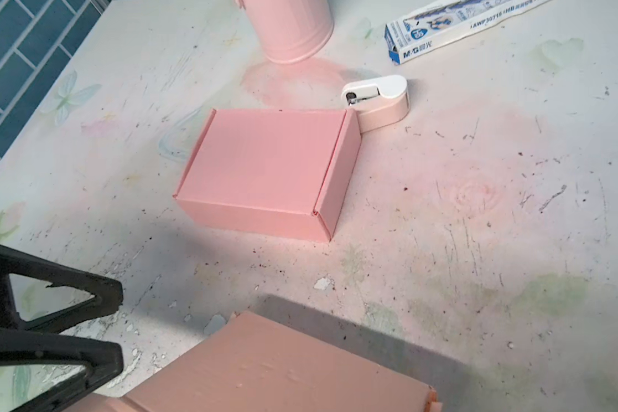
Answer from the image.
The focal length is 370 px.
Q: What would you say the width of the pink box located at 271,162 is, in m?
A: 0.110m.
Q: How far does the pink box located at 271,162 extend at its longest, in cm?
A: 15.7cm.
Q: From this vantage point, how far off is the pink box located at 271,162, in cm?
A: 33.1cm.
